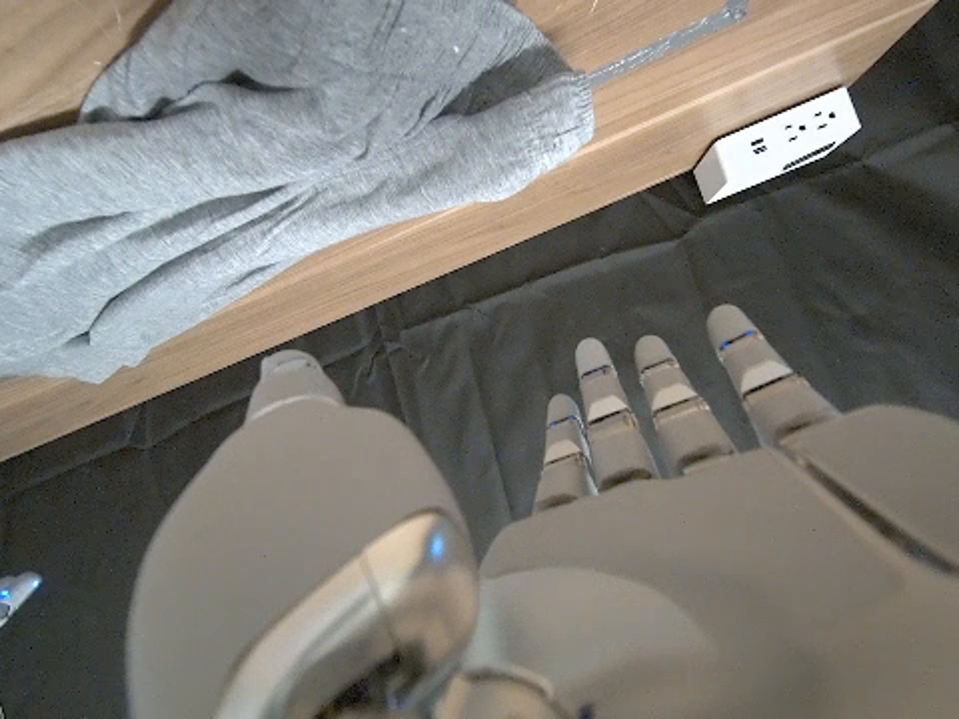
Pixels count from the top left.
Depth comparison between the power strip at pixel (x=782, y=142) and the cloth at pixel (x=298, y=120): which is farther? power strip
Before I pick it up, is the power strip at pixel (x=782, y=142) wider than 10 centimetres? no
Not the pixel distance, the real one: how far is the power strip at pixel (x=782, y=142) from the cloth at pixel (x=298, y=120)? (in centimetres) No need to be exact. 50
